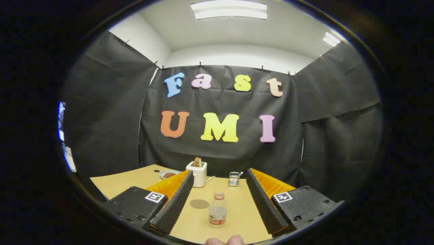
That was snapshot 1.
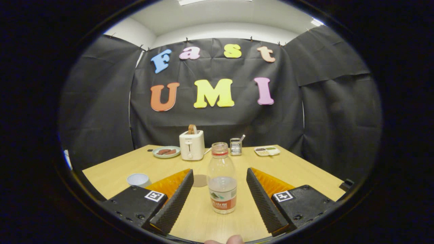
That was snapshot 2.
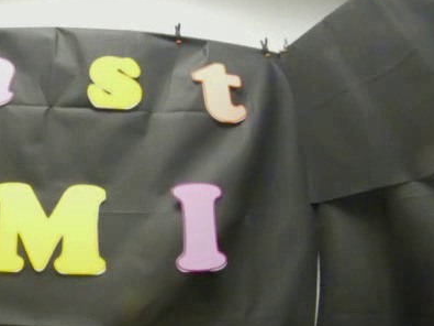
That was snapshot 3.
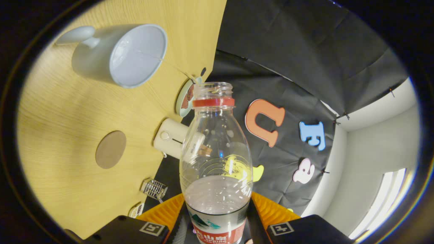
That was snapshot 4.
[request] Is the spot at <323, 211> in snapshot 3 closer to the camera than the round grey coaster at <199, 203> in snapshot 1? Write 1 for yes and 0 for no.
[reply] 0
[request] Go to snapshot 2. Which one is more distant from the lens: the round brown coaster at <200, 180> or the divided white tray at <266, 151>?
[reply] the divided white tray
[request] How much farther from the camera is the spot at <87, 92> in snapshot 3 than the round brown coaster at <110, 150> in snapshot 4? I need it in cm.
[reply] 94.7 centimetres
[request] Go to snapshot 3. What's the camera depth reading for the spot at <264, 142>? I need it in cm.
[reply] approx. 132.3 centimetres
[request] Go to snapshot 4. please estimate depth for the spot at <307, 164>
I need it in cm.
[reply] approx. 98.9 centimetres
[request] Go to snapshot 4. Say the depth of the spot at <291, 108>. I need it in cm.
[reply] approx. 103.0 centimetres
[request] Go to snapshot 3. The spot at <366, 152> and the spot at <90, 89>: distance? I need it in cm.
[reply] approx. 96.7 centimetres
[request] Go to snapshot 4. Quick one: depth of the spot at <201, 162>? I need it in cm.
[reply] approx. 8.7 centimetres
